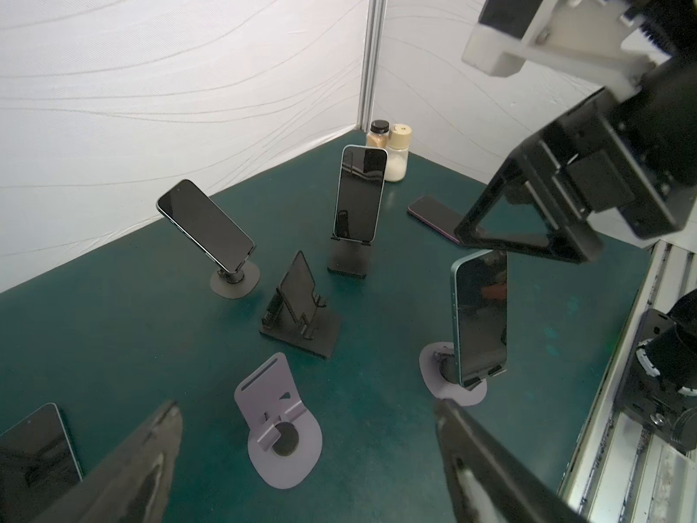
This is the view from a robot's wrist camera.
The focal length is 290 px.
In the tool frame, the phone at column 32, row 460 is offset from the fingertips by 12.3 inches to the left, 10.3 inches down and 5.5 inches forward.
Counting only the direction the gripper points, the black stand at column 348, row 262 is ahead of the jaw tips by 15.9 inches.
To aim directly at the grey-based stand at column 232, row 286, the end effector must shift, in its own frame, down.
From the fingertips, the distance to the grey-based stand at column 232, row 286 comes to 16.9 inches.
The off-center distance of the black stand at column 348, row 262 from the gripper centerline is 3.2 inches to the right.
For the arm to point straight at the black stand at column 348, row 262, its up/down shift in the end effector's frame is 6.6 inches down.
